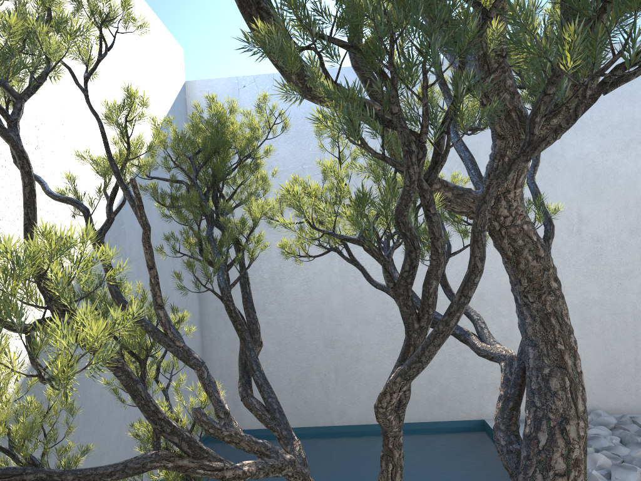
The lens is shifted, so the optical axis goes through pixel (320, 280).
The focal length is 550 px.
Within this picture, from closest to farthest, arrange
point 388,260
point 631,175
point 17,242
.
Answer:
point 17,242 < point 388,260 < point 631,175

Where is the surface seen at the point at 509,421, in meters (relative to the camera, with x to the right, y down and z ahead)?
(0.48, 0.36, 1.40)

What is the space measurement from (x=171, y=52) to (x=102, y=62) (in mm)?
1258

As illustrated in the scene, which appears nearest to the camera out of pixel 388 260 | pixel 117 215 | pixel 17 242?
pixel 17 242

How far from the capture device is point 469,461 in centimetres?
345

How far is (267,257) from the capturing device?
431 centimetres

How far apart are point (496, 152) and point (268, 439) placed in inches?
133

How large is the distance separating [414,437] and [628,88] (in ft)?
9.91

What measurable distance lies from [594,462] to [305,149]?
2.86 meters

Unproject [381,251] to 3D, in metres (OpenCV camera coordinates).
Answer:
(0.11, -0.05, 0.96)

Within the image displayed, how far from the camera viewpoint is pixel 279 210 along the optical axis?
7.42 ft

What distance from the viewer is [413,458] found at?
358 centimetres

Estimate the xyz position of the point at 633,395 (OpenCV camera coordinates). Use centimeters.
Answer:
(234, 86, 413)

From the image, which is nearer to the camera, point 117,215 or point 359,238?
point 359,238

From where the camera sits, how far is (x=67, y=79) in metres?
2.52

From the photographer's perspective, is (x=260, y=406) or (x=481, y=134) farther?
(x=481, y=134)

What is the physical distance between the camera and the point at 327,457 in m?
3.70

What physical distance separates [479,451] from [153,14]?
11.9 ft

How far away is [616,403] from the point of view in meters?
4.14

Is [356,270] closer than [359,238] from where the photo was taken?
No

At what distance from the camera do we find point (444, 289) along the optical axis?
193cm

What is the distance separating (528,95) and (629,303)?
120 inches

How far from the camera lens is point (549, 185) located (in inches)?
163
